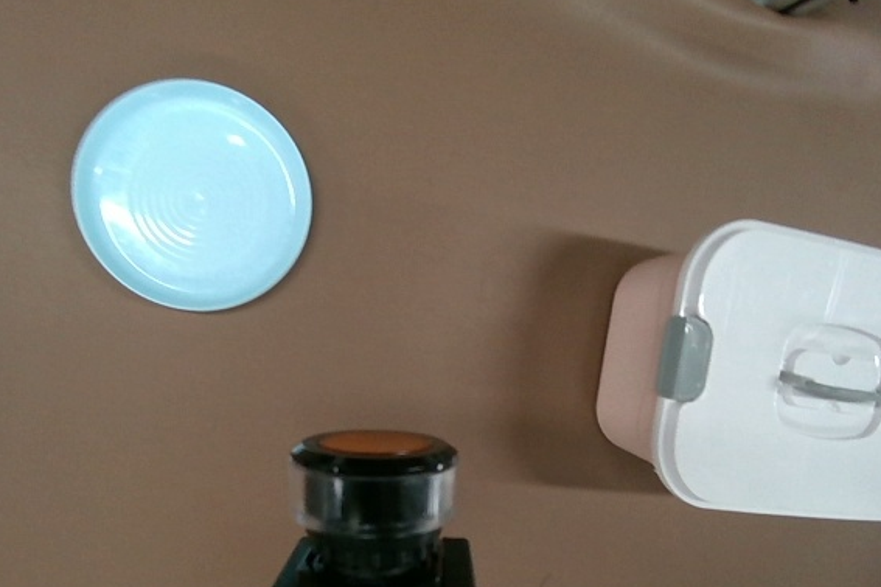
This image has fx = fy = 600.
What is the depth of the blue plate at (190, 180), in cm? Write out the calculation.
Actual size: about 18.5 cm
Edges: (112, 274), (270, 115)
Apparent size = sqrt((270 - 112)^2 + (274 - 115)^2) = 224 px
Depth = focal length * actual size / apparent size = 600 * 18.5 / 224 = 49.6 cm
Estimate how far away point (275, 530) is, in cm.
55.6
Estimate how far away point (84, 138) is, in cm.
47.3
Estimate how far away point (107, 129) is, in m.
0.48
